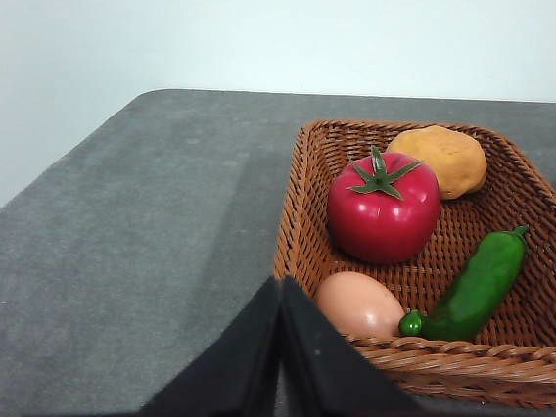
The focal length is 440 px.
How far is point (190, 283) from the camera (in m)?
0.326
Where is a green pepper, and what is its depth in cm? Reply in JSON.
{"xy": [475, 283], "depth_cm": 27.2}
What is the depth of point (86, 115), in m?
0.776
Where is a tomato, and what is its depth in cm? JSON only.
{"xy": [385, 209], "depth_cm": 29.9}
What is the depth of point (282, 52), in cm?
70.3
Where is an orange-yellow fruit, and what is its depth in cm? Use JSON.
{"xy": [442, 160], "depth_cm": 37.7}
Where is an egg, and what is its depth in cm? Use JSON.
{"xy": [358, 304], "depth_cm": 24.4}
